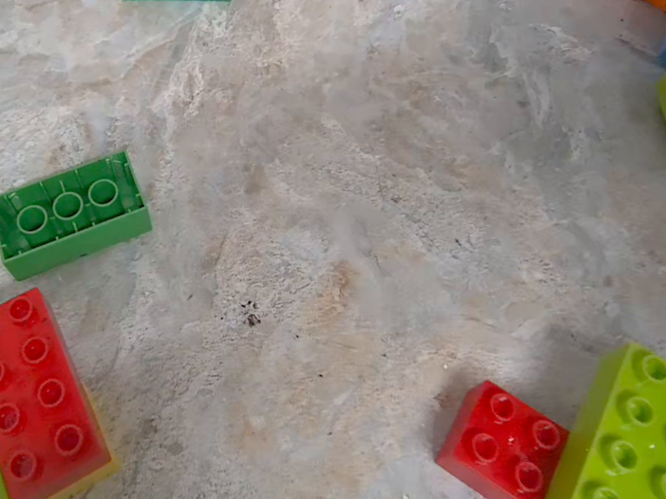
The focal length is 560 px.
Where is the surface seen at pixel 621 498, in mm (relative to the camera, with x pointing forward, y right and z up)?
(196, 86, -72)

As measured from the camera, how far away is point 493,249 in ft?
0.88

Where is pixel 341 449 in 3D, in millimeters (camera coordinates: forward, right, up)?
(221, 1, -71)

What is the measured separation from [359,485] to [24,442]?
0.12 m

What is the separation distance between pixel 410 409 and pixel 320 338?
1.68 inches

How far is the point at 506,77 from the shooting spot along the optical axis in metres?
0.31

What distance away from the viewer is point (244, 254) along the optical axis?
0.25 m

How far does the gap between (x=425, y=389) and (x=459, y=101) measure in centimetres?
13.9

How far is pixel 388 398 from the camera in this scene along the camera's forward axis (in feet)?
0.76

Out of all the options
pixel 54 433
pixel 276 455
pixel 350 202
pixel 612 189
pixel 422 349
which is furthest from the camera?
pixel 612 189

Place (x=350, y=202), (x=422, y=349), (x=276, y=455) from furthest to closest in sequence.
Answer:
(x=350, y=202), (x=422, y=349), (x=276, y=455)

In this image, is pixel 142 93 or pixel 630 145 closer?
pixel 142 93

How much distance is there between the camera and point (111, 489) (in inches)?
7.86

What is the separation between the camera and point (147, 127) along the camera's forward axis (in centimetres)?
26.5

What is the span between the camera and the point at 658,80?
319mm

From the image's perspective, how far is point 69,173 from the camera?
22.5 centimetres

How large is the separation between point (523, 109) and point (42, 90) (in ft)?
0.80

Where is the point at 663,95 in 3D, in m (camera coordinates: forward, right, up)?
(0.307, 0.155, 0.070)

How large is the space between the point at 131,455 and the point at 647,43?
0.32 meters

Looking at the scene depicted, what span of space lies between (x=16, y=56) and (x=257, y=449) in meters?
0.22

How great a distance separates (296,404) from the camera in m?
0.23

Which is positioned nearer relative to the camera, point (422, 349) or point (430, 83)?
point (422, 349)

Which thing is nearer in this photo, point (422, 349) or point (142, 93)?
point (422, 349)
